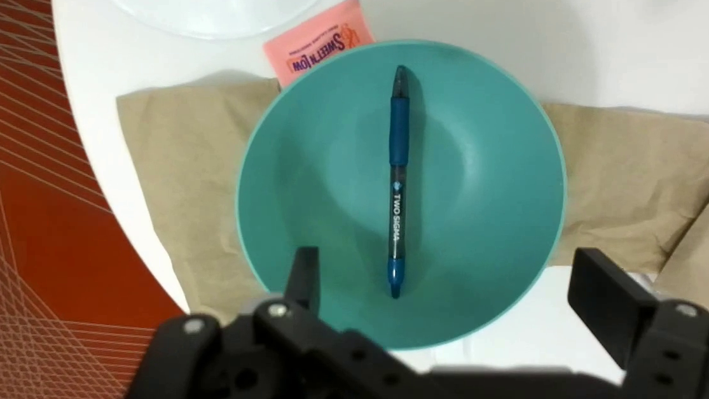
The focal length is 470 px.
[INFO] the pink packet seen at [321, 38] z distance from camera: 27.0 cm
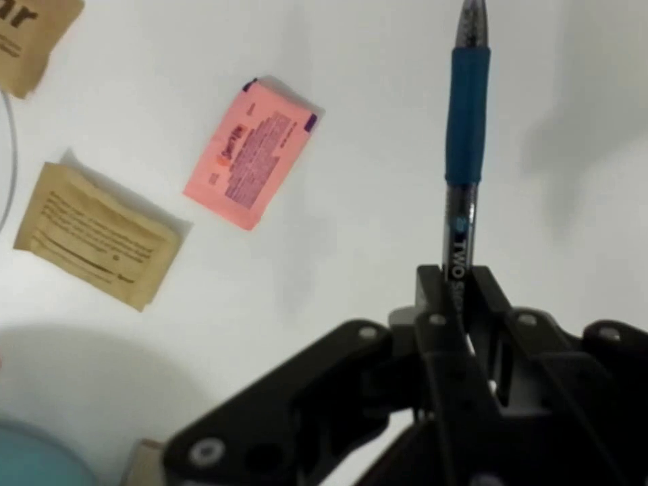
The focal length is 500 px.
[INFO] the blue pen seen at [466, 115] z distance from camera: 14.3 cm
